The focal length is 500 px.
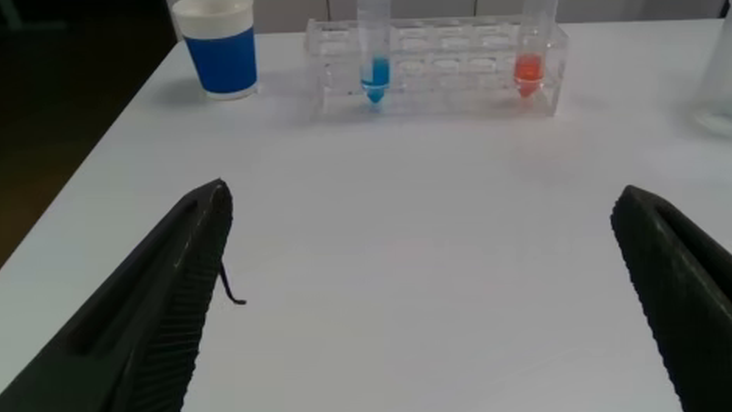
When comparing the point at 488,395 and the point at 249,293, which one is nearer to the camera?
the point at 488,395

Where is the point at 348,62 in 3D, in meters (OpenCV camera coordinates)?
(-0.015, -0.132, 0.469)

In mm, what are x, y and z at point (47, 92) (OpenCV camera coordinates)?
(-1434, -511, 2283)

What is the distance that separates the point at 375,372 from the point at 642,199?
0.662 ft

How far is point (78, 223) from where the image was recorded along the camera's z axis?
15.09 inches

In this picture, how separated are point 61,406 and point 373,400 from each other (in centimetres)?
21.8

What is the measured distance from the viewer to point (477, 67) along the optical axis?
1.538 feet

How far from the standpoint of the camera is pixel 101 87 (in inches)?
90.17

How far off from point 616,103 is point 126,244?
459 mm

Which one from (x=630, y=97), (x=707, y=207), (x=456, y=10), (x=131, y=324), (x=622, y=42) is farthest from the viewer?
(x=456, y=10)

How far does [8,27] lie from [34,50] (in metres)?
0.481

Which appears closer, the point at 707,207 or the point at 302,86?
the point at 707,207

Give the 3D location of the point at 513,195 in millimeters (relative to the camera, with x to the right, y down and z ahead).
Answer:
(115, -8, 390)

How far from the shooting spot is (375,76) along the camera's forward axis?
47.0 cm

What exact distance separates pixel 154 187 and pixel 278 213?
4.49 inches

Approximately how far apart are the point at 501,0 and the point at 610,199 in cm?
109.2

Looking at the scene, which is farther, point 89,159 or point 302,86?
point 302,86

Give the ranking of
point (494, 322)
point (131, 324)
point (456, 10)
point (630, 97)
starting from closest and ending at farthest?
point (131, 324) → point (494, 322) → point (630, 97) → point (456, 10)

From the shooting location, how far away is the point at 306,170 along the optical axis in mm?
425

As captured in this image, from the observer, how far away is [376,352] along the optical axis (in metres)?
0.286

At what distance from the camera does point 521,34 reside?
1.550ft

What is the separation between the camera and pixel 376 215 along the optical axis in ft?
1.240

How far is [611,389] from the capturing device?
26.2cm
